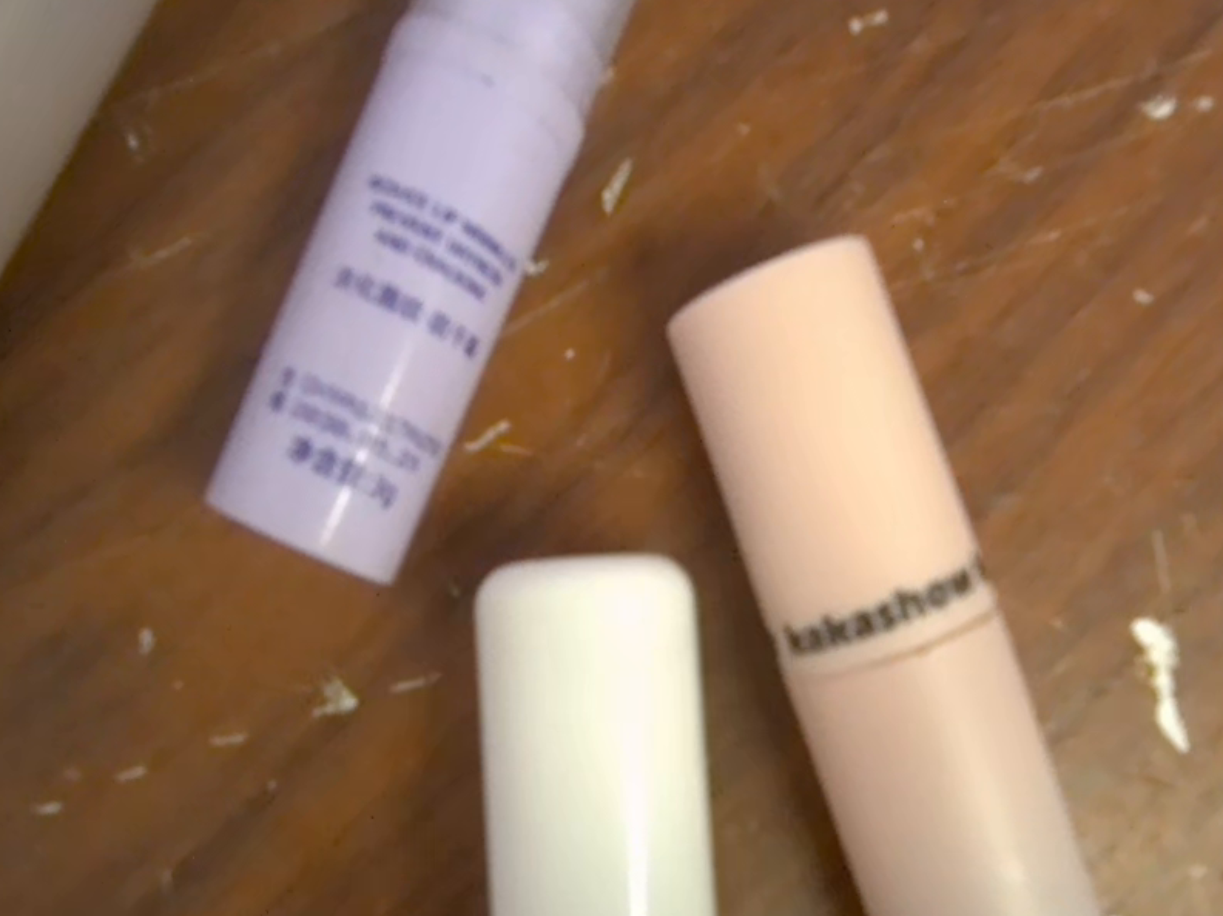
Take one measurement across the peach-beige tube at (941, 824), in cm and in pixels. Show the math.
True size ≈ 1.8 cm
Edges: (847, 857), (1057, 784)
Size in the image = √((1057 − 847)² + (857 − 784)²) = 222 px
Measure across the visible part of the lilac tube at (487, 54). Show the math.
True size ≈ 1.6 cm
Edges: (405, 20), (590, 98)
Size in the image = √((590 − 405)² + (98 − 20)²) = 201 px
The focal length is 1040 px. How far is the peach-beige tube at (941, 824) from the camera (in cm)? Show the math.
Depth = focal length × true size / size in the image = 1040 × 1.8 / 222 = 8.4 cm
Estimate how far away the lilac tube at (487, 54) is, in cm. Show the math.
Depth = focal length × true size / size in the image = 1040 × 1.6 / 201 = 8.3 cm
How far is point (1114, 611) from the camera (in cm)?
10.3
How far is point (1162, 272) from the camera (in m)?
0.104
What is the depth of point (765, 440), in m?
0.087
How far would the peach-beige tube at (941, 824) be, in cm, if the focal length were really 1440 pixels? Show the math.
Depth = focal length × true size / size in the image = 1440 × 1.8 / 222 = 11.7 cm
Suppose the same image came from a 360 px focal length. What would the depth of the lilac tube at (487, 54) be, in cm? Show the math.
Depth = focal length × true size / size in the image = 360 × 1.6 / 201 = 2.9 cm
